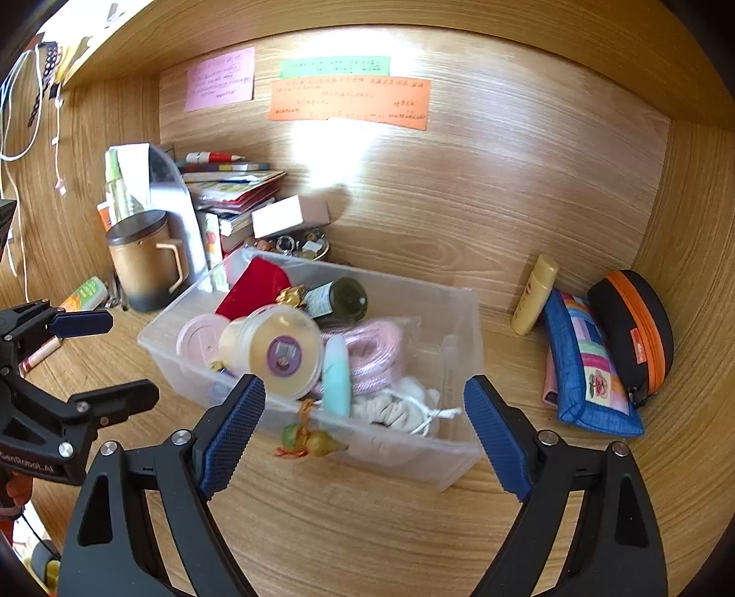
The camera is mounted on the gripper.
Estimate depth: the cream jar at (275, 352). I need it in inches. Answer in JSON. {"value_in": 7.2}
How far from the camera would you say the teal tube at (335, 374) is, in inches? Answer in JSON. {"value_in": 7.3}
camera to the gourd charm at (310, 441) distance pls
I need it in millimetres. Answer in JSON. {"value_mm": 154}
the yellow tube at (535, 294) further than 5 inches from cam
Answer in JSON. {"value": true}
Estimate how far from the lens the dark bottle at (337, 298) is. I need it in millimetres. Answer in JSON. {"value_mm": 240}
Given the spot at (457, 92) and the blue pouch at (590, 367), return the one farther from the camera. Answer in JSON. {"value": "spot at (457, 92)"}
